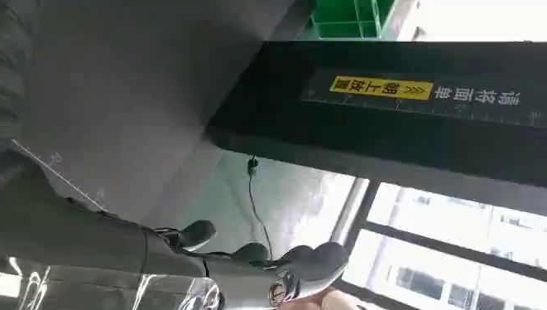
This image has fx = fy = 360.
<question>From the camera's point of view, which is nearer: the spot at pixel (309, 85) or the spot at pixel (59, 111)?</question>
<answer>The closer one is the spot at pixel (59, 111).</answer>
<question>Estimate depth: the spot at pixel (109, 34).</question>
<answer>It's about 276 millimeters away.</answer>
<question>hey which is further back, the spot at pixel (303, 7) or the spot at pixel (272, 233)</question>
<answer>Farther: the spot at pixel (272, 233)</answer>
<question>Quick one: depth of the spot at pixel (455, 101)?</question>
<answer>Close to 295 millimeters.</answer>
